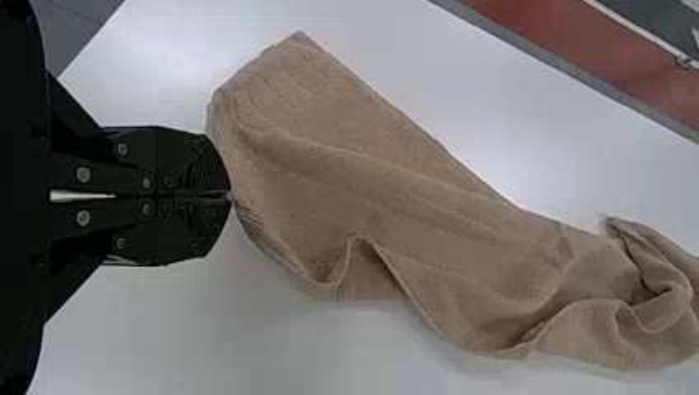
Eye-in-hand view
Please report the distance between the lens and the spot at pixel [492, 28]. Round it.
I'd say 206 cm.
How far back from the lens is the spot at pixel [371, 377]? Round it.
Roughly 30 cm.
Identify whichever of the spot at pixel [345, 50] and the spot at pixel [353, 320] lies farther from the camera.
The spot at pixel [345, 50].
